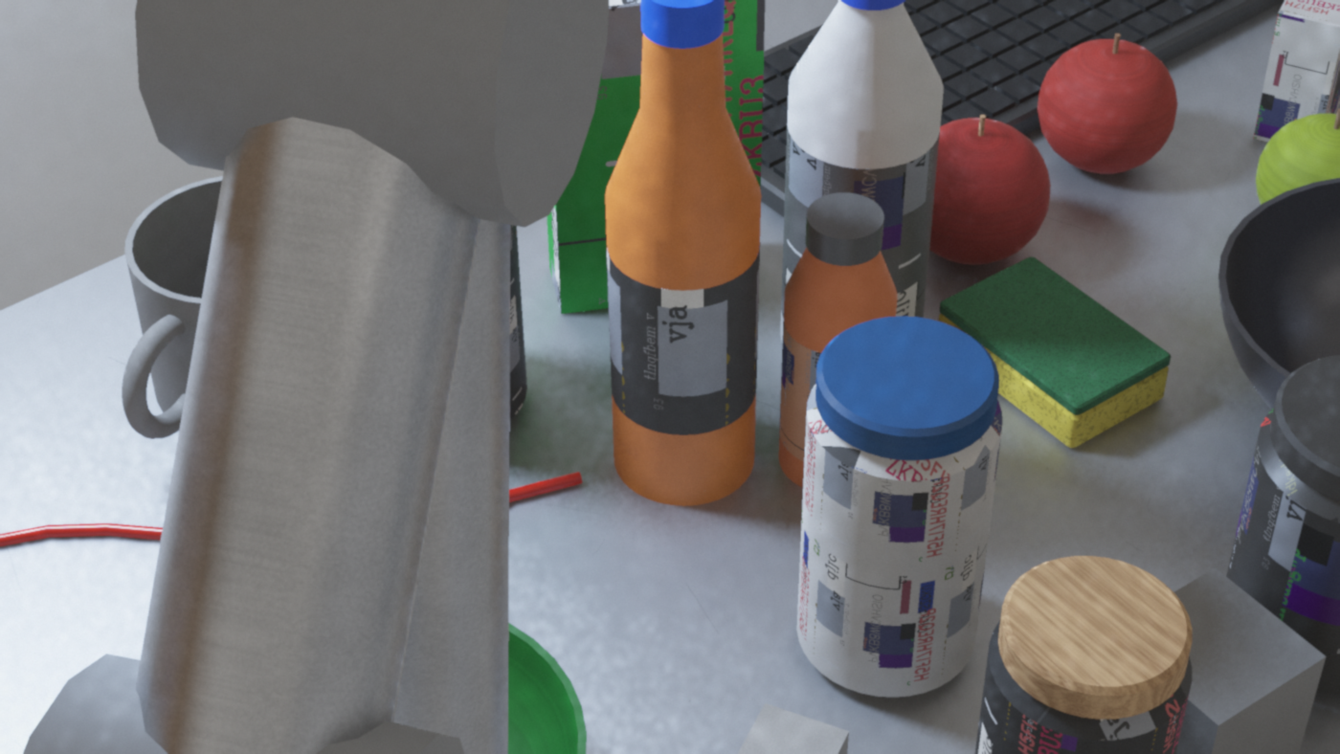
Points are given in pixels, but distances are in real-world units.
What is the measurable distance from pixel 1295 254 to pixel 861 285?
24.0cm

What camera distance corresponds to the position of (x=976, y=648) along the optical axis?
2.837ft

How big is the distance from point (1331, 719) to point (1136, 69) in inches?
14.02

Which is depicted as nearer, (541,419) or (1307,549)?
(1307,549)

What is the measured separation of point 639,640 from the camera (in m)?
0.869

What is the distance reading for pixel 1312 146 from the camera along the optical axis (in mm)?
1022

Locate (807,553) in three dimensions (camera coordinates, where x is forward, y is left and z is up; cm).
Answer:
(82.2, -5.1, -6.5)

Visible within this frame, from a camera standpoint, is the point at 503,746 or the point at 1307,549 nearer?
the point at 503,746

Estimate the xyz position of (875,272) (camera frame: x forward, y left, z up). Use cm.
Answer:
(86.8, -8.0, 4.1)

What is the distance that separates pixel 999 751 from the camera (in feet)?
2.373

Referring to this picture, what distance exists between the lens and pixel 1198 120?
3.718 feet

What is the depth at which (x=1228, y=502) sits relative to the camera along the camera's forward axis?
36.39 inches

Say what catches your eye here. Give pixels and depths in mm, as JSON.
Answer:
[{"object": "sponge", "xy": [1060, 350], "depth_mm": 959}]

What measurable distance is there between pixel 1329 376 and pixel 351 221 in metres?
0.499

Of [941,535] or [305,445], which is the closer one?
[305,445]

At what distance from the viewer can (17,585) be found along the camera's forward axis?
2.931 feet

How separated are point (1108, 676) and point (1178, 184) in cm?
46.0

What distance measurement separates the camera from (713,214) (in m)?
0.832
